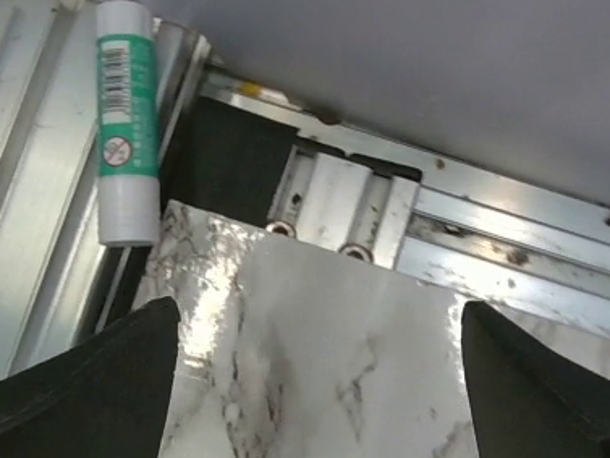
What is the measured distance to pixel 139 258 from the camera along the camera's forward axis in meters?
0.222

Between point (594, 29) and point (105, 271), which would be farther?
point (105, 271)

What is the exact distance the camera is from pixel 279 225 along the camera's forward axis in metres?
0.237

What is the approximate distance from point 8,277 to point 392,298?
13.2 centimetres

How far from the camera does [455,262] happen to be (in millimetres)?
230

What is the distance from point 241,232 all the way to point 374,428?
7.9 centimetres

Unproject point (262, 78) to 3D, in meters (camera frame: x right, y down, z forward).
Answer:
(-0.016, -0.059, 0.250)

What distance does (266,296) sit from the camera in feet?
0.709

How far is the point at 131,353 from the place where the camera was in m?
0.119

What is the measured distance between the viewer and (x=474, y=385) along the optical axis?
0.435 ft

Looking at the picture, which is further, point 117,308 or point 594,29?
point 117,308

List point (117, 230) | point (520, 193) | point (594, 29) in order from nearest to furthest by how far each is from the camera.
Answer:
point (594, 29)
point (117, 230)
point (520, 193)

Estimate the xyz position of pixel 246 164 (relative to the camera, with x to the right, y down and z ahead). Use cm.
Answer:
(-2.1, -2.4, 23.9)

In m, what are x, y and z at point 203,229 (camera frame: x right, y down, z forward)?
(-0.035, 0.000, 0.221)

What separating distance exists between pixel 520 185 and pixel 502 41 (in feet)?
0.388

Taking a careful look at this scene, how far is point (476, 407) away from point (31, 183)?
6.78 inches

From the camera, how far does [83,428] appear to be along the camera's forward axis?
98mm

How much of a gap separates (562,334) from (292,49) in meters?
0.129

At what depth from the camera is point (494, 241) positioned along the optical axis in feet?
0.767

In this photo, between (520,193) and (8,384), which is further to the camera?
(520,193)

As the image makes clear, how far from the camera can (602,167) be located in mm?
205

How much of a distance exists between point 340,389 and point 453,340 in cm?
4.1

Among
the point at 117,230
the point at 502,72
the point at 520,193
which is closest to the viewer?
the point at 502,72
